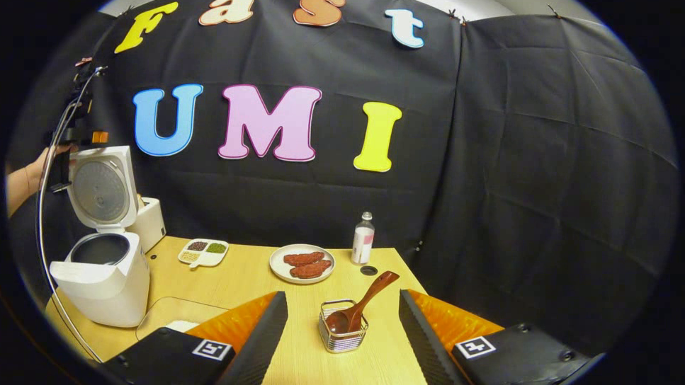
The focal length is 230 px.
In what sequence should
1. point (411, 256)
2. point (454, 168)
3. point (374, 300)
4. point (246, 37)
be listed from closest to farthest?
point (374, 300) < point (246, 37) < point (454, 168) < point (411, 256)

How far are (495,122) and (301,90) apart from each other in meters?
0.779

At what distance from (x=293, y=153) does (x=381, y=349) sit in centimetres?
71.5

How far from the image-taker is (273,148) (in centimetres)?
75.5

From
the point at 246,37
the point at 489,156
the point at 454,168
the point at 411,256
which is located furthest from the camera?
the point at 411,256

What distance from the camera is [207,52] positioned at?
573 millimetres

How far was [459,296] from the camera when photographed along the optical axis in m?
0.782

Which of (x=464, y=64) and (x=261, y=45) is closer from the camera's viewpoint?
(x=261, y=45)

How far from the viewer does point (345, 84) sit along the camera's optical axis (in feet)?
2.448

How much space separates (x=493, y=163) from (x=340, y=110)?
641mm

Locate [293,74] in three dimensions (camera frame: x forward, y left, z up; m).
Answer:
(0.690, 0.174, 0.476)

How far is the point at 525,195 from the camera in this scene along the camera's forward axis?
2.036ft

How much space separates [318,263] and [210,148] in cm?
58.5

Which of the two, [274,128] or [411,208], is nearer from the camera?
[274,128]

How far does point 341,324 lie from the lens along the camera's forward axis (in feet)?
1.111

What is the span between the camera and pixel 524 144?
2.054 ft

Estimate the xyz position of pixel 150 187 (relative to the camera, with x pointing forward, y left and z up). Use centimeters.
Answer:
(66.0, 76.8, 2.2)

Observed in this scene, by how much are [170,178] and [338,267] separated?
2.380 feet

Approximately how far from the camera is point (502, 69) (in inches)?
26.15

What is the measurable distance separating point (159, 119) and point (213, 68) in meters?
0.304

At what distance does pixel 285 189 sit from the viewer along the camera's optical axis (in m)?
0.805

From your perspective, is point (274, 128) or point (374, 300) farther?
point (274, 128)

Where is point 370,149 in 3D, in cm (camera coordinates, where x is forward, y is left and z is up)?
(83.7, -10.5, 18.4)
